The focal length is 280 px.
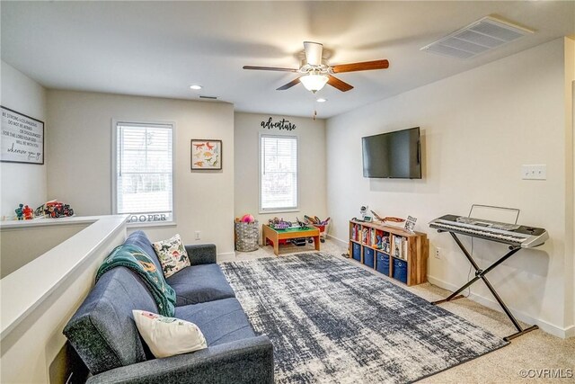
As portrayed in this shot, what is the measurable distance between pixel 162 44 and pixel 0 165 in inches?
79.1

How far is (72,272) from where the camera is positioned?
1.32 m

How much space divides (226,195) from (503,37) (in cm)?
382

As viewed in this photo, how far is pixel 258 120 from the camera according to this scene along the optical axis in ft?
17.9

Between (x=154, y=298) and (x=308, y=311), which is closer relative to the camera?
(x=154, y=298)

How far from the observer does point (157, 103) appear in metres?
4.20

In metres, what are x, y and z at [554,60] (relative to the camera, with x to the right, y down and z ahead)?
(2.27, -1.12, 2.41)

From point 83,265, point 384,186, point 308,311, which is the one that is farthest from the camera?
point 384,186

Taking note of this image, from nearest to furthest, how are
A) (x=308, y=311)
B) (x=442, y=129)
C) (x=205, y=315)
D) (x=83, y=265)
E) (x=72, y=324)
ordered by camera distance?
(x=72, y=324)
(x=83, y=265)
(x=205, y=315)
(x=308, y=311)
(x=442, y=129)

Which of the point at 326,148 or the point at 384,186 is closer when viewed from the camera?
the point at 384,186

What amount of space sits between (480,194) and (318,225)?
10.1 feet

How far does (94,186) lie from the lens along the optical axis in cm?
397

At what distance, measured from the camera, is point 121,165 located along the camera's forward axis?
4.13 m

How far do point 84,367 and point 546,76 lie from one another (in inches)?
153

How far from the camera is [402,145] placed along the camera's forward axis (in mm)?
3818

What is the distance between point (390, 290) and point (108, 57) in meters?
3.88

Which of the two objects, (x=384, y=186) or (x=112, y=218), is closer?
(x=112, y=218)

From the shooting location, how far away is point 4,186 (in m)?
2.85

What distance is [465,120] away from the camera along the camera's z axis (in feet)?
10.3

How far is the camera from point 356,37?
2.34 m

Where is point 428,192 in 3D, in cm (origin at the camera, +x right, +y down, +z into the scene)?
(181, 1, 364)

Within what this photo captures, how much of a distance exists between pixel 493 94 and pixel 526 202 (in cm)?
112

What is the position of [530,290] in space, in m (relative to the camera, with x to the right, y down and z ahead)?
(2.24, 0.91, 2.61)
